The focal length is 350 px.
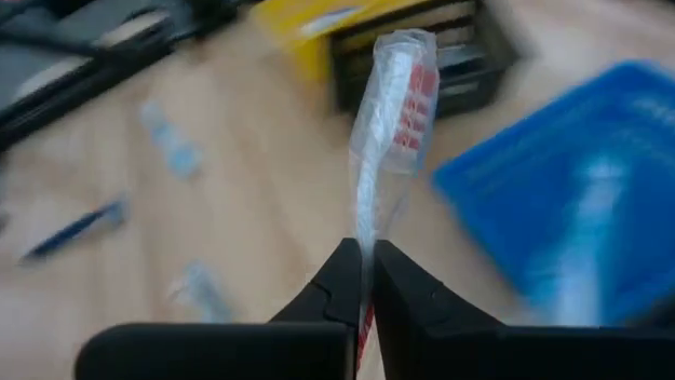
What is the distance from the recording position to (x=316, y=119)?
35.7 cm

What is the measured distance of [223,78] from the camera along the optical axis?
44.2cm

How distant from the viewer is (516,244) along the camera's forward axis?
0.24 metres

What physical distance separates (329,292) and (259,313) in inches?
8.52

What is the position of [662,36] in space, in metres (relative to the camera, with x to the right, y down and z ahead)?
(0.274, -0.129, 0.294)

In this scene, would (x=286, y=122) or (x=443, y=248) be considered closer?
(x=443, y=248)

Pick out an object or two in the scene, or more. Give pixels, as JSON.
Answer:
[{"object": "wrapped red-white brush", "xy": [394, 105]}]

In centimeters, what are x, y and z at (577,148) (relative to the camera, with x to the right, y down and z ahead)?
(17.6, -3.1, 25.5)

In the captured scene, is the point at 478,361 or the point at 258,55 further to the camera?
the point at 258,55

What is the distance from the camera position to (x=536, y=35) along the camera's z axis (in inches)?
13.13

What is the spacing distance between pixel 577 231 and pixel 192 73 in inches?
18.28

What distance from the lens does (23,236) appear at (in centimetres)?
39.2

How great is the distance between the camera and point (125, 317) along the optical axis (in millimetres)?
296

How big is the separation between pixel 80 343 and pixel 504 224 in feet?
1.18

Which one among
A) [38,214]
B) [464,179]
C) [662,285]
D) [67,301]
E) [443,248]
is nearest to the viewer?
[662,285]

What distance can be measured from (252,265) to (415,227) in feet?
0.45

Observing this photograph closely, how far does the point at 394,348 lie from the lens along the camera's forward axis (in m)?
0.08

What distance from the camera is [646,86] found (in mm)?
217
